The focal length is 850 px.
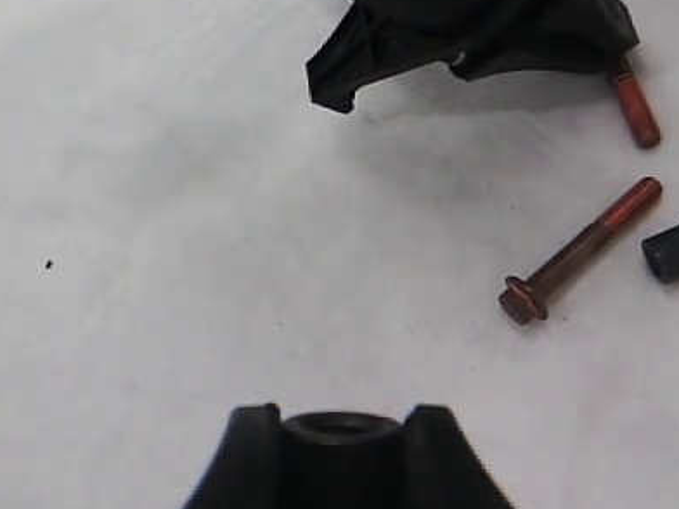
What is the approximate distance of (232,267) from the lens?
0.356 meters

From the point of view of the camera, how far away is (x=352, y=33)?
0.299m

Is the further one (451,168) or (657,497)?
(451,168)

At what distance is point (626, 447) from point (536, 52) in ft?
0.468

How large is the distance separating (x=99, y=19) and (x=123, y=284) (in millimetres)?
139

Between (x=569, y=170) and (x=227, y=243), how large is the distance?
0.143 meters

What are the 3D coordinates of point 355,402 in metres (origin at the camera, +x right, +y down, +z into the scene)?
(0.006, 0.056, 0.326)

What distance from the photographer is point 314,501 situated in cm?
10.1

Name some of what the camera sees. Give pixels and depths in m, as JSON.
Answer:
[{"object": "black sleeve", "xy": [342, 508], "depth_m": 0.101}]

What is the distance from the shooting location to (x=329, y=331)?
33.7cm

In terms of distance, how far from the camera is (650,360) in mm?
305

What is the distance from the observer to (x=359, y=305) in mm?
338

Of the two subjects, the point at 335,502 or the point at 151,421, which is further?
the point at 151,421

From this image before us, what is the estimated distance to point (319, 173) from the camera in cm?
35.9

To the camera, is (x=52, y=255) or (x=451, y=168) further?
(x=52, y=255)

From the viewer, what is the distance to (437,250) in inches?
13.23

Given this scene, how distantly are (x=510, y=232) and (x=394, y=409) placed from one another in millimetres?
81

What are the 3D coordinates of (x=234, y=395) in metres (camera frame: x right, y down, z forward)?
(-0.042, 0.056, 0.340)
